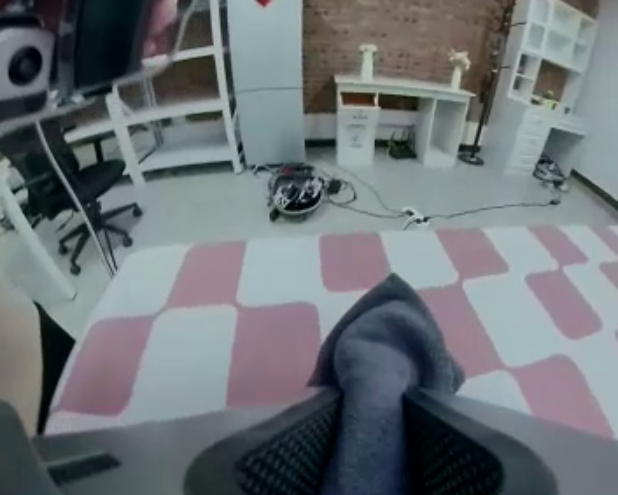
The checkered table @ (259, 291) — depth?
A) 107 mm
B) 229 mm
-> B) 229 mm
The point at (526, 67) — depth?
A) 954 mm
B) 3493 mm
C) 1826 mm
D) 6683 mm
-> C) 1826 mm
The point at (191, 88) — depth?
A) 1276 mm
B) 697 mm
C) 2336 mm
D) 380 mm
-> C) 2336 mm
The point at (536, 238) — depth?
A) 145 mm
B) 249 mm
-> B) 249 mm
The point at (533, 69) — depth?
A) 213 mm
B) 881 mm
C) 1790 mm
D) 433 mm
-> C) 1790 mm
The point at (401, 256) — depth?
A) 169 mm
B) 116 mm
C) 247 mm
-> C) 247 mm
